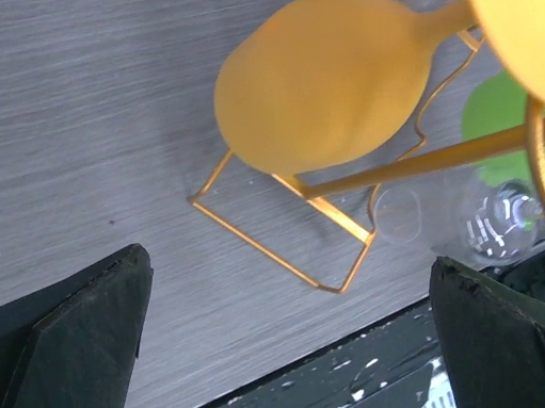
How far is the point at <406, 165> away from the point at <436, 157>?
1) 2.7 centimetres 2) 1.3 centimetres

1

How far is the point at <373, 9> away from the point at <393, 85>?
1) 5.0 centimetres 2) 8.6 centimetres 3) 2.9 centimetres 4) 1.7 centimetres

3

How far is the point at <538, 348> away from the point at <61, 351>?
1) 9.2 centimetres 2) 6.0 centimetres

1

